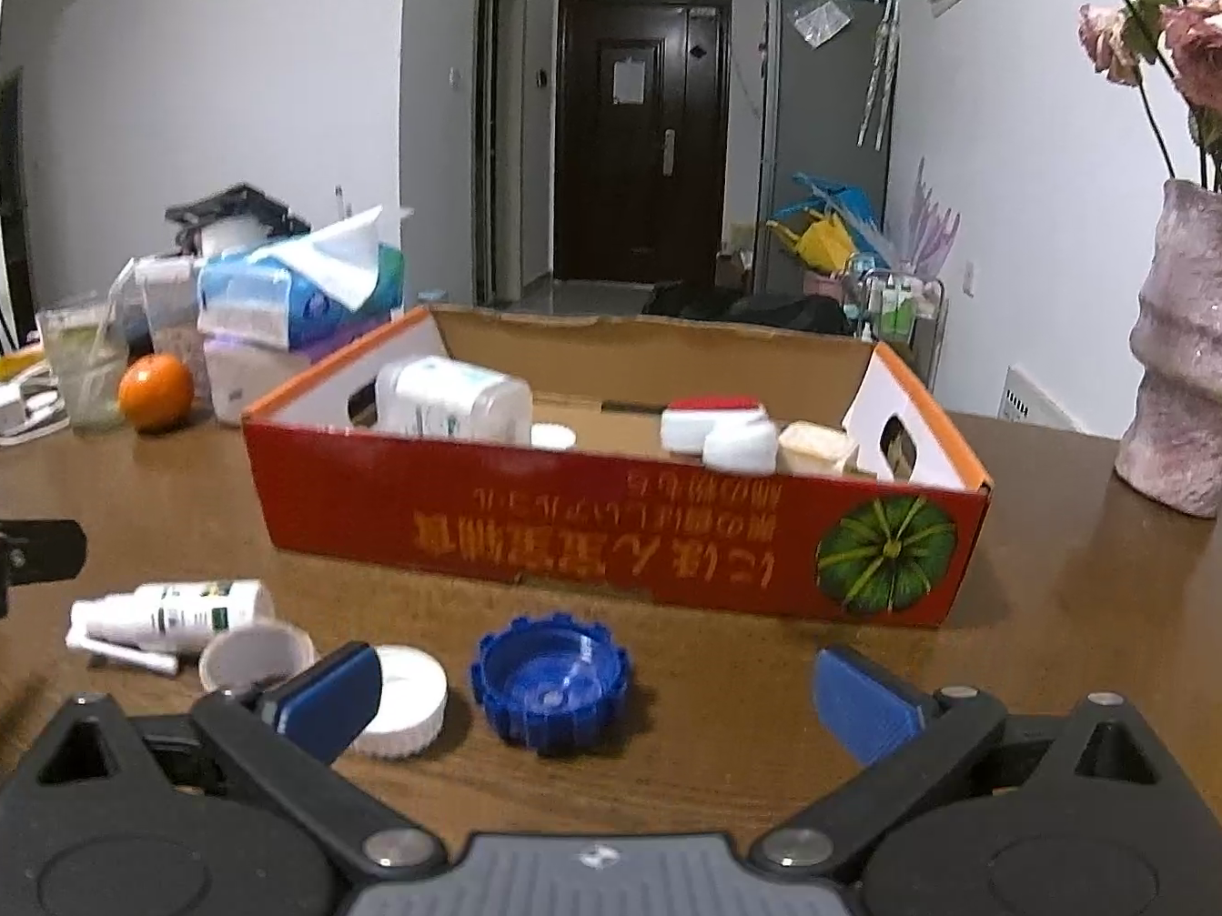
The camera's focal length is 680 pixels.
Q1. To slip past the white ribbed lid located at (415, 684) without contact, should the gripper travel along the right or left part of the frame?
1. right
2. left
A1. 1. right

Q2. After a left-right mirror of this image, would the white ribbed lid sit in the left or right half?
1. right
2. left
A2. 1. right

